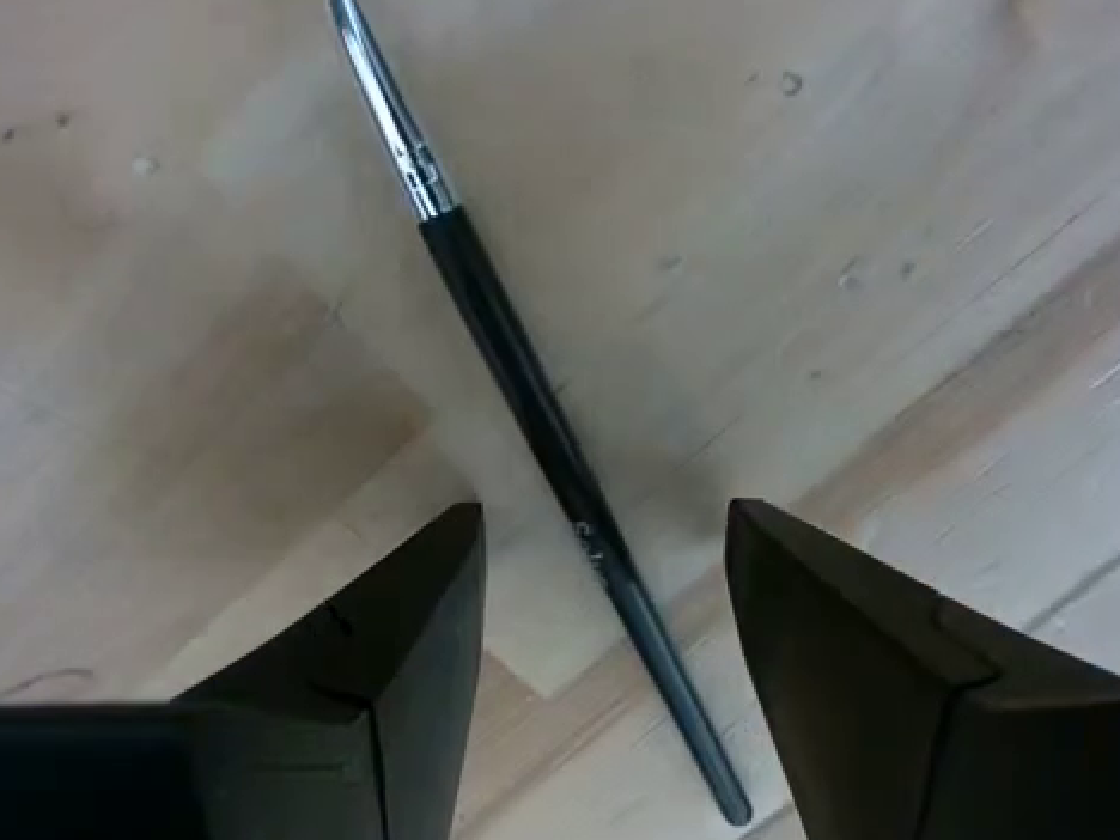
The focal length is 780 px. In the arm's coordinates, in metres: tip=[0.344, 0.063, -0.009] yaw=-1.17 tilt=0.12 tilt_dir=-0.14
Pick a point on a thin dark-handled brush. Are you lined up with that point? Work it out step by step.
Thin dark-handled brush: pixel (515, 379)
Going straight down, the gripper lands at: (620, 533)
Error right in the image ≈ -0.015 m
Error up in the image ≈ 0.023 m
Image right, in the arm's axes = (cos(yaw), sin(yaw)) = (cos(-1.17), sin(-1.17)) = (0.390, -0.921)
Image up, in the arm's axes = (-sin(yaw), cos(yaw)) = (0.921, 0.390)
Move = error right · image right + error up · image up = -0.015 · (0.390, -0.921) + 0.023 · (0.921, 0.390) = (0.015, 0.023) m
Goal = tip + move = (0.344, 0.063) + (0.015, 0.023) = (0.359, 0.086) m
Distance to move = √(0.015² + 0.023²) = 0.027 m
Lined up (within 0.02 m)? 0.027 ≥ 0.02, so no
